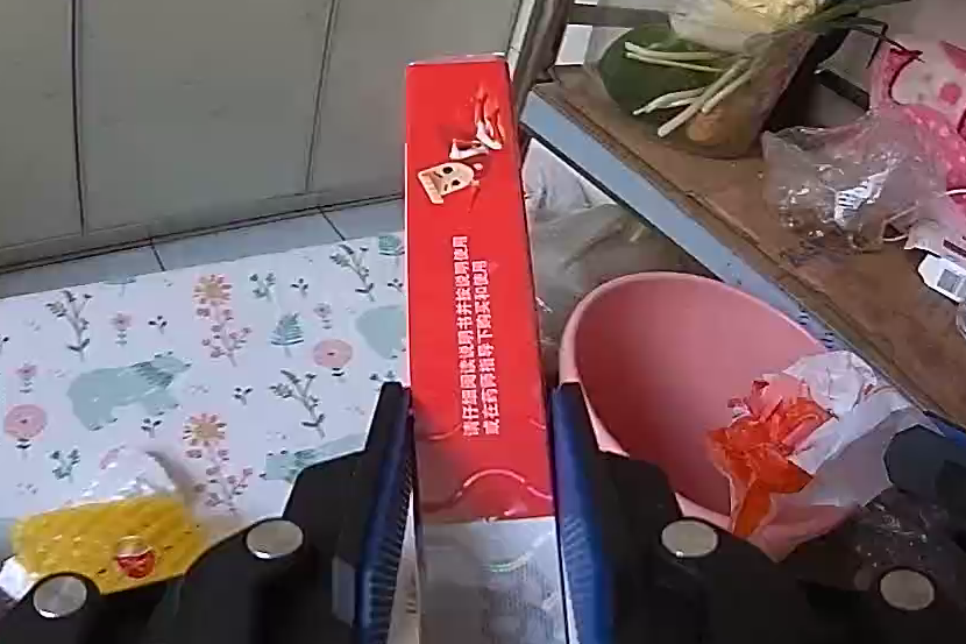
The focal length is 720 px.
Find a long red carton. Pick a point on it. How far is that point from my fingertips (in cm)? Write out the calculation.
Where the fingertips would meet: pixel (482, 414), depth ≈ 13.1 cm
Long red carton: pixel (492, 609), depth ≈ 9.9 cm
Ahead = object depth - fingertip depth = 9.9 - 13.1 = -3.2 cm
Right of the fingertips ≈ 0.2 cm
Down from the fingertips ≈ 2.4 cm
Straight-line distance = sqrt(ahead^2 + right^2 + down^2) = sqrt((-3.2)^2 + 0.2^2 + 2.4^2) = 4.0 cm
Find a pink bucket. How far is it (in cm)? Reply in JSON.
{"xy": [661, 347], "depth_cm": 53.4}
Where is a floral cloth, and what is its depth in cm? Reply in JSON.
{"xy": [247, 373], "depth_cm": 35.7}
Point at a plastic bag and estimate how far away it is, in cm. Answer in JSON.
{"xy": [868, 174], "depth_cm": 49.3}
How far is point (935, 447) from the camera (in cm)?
16.5
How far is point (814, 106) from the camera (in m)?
0.832
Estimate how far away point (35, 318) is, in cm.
32.7
